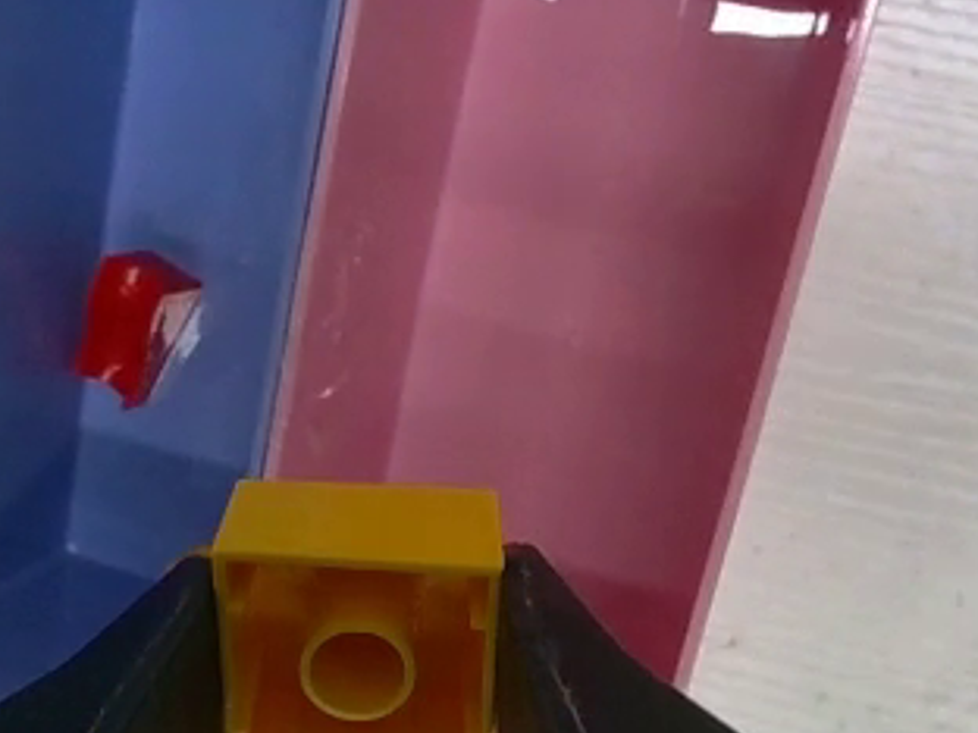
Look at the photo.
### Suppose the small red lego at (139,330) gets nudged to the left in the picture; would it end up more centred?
No.

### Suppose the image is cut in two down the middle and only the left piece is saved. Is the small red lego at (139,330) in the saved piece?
Yes.

